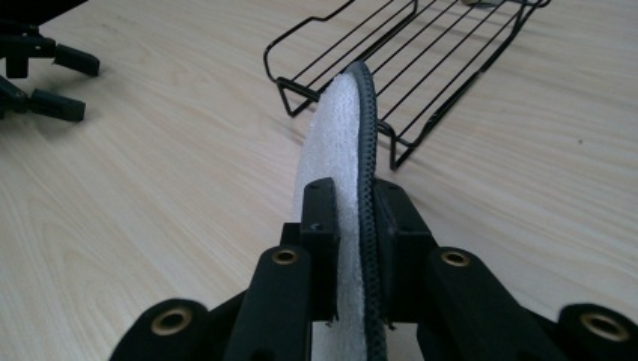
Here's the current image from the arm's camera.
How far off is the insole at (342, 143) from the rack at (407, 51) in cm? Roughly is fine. 24
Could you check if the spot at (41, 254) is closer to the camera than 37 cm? yes
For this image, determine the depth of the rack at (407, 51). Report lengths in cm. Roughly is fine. 31
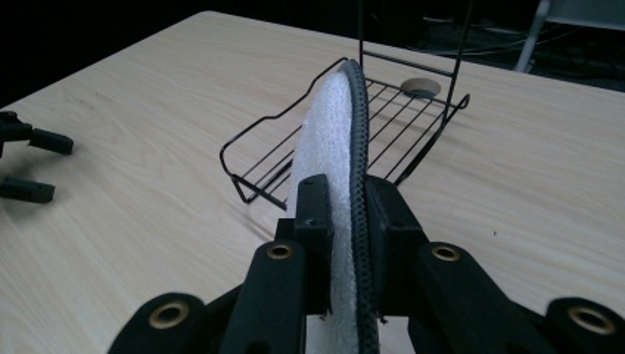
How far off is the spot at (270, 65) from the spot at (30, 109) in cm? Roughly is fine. 38
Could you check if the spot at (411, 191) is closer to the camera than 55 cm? yes
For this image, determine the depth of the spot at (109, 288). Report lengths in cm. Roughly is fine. 27
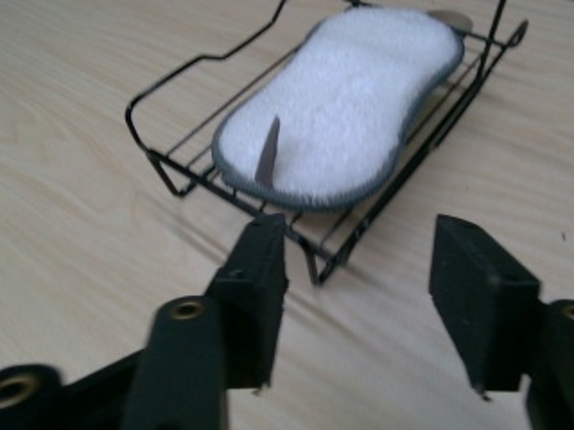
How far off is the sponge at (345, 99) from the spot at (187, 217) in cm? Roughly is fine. 11
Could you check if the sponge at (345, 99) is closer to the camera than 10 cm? no
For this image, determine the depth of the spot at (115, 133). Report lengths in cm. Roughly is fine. 29
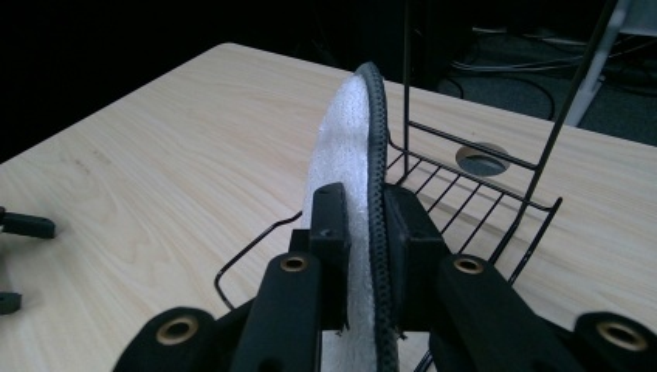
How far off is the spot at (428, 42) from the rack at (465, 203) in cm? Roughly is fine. 121
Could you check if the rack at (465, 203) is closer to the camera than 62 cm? yes
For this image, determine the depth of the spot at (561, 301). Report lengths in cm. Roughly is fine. 22
